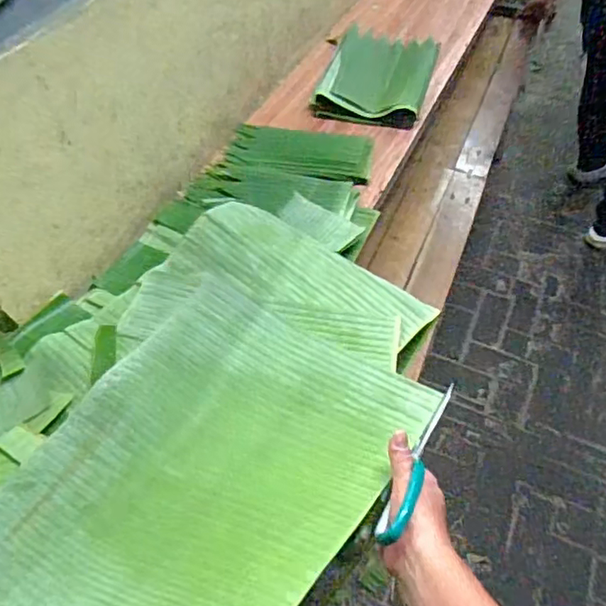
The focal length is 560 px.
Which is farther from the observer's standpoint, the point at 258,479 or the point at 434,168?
the point at 434,168

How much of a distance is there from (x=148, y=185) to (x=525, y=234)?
57.15 inches

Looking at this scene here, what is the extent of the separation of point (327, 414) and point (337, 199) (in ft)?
1.264

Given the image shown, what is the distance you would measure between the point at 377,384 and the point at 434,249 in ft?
2.218

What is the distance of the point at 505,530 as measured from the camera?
132.8 cm

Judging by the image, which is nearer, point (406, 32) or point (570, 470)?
point (406, 32)

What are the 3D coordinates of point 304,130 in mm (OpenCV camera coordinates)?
(3, -309, 1008)

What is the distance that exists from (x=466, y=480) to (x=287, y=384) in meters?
0.927

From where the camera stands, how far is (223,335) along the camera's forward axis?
715 mm

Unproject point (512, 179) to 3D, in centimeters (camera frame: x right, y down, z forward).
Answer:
(74.8, -44.2, 200.6)

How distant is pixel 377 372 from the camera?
66.3 cm

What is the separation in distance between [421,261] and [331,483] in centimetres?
77.5

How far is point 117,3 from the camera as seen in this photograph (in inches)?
26.58

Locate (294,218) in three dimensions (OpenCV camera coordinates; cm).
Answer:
(-1.2, -12.5, 83.6)

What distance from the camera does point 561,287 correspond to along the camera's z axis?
1773 millimetres

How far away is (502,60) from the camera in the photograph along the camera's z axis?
5.508ft

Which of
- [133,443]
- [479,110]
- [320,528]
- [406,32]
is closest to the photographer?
[320,528]

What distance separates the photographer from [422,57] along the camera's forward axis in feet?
3.762

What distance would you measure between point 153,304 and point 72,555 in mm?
332

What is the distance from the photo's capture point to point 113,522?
0.548 metres

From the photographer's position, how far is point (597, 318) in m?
1.687

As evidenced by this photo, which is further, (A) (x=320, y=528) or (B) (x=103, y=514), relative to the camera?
(B) (x=103, y=514)

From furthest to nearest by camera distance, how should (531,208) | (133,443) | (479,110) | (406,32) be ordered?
(531,208), (479,110), (406,32), (133,443)
